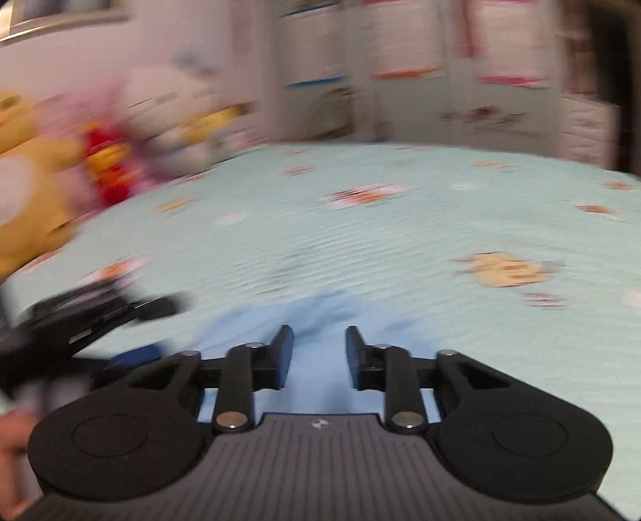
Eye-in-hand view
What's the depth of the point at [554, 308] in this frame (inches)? 9.2 in
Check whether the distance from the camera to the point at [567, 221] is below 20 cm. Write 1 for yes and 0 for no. 0
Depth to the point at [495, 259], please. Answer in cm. 32.2 cm
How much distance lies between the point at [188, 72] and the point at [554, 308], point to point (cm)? 138.1 cm
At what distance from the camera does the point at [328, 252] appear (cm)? 38.2 cm
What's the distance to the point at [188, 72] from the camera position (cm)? 98.1 cm
